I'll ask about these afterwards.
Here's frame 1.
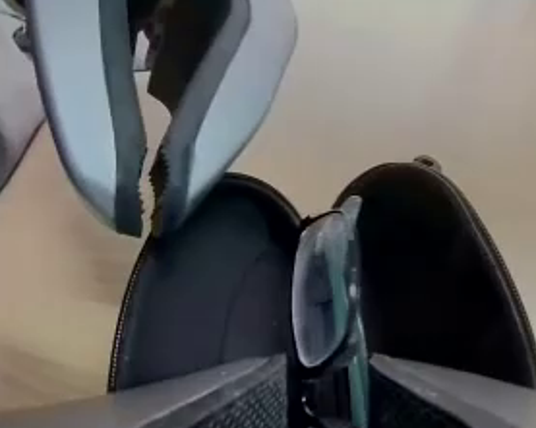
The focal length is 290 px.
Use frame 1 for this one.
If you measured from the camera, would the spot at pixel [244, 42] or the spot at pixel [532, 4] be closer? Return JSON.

{"result": "spot at pixel [244, 42]"}

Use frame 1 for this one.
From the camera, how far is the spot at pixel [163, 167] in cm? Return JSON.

{"result_cm": 7.5}

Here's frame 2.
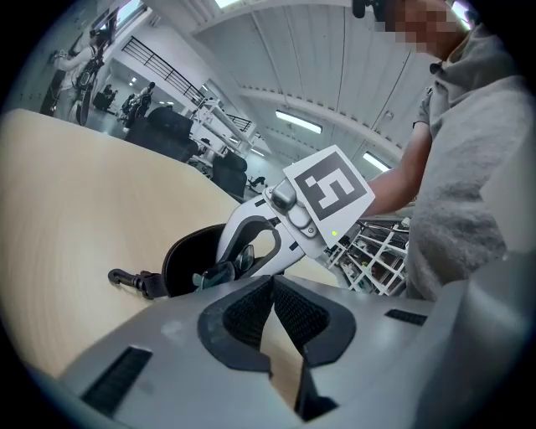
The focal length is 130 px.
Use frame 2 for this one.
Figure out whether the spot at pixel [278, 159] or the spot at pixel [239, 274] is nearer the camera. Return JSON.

{"result": "spot at pixel [239, 274]"}

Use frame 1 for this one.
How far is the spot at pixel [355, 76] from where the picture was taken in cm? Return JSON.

{"result_cm": 22.7}

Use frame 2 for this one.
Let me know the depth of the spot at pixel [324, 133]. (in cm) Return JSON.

{"result_cm": 269.1}

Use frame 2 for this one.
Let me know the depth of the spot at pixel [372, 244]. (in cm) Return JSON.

{"result_cm": 323.8}

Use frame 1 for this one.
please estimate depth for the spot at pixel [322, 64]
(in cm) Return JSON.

{"result_cm": 23.9}

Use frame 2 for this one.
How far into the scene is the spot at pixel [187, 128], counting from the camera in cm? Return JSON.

{"result_cm": 67.1}

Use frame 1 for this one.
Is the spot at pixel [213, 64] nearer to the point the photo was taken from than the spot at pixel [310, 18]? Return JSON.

{"result": true}

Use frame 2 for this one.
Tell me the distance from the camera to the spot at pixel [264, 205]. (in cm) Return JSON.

{"result_cm": 16.3}

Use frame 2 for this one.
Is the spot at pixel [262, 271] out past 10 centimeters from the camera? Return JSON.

{"result": true}

